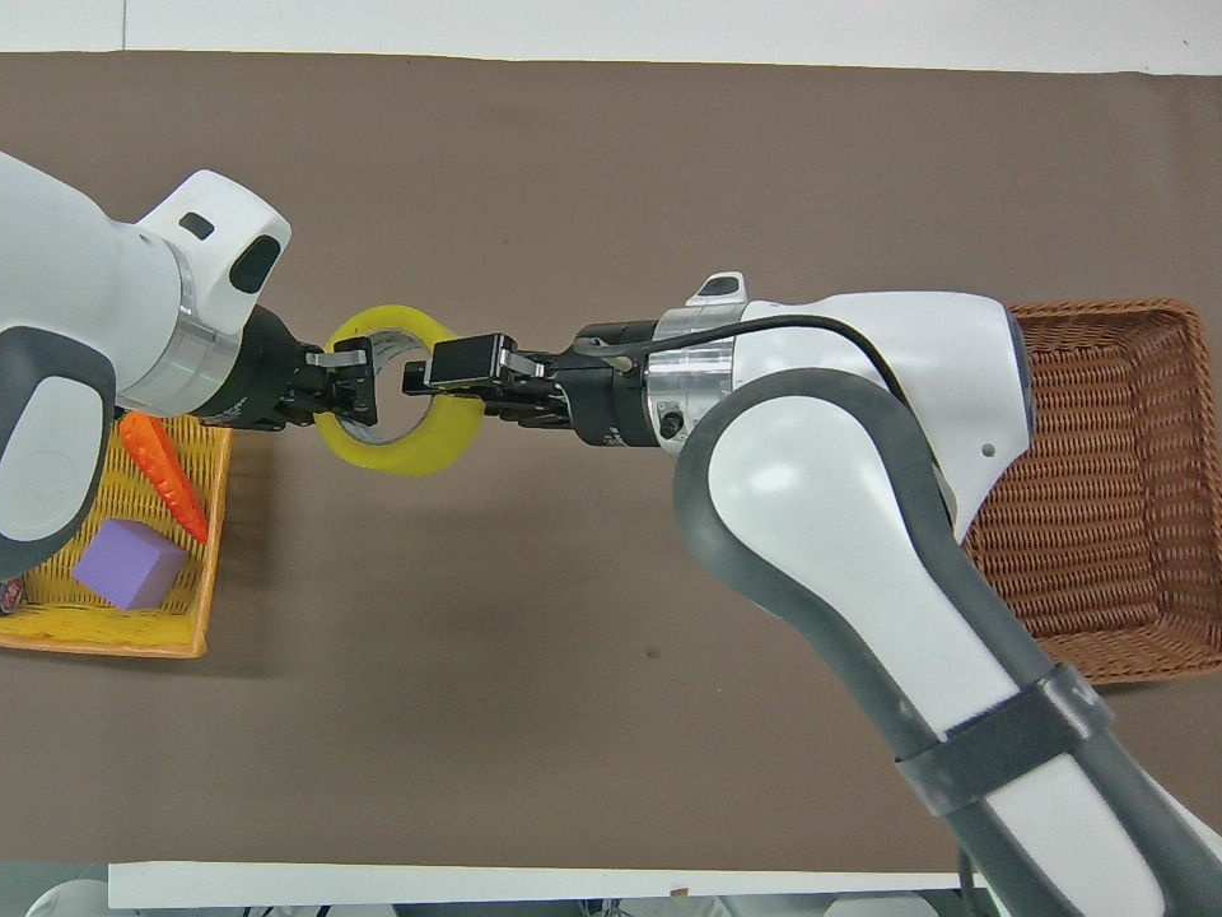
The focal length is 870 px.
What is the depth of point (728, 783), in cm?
82.4
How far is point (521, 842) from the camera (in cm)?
82.0
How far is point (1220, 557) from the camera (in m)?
0.794
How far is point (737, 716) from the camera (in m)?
0.837
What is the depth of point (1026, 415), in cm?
39.2
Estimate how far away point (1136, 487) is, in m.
0.839
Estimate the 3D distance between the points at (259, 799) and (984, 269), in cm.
87.9
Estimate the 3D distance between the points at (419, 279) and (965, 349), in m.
0.574
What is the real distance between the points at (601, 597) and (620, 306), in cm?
28.8
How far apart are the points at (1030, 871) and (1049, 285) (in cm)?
76.9
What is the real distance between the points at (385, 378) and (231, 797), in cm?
42.3
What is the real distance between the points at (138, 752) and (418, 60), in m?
0.728
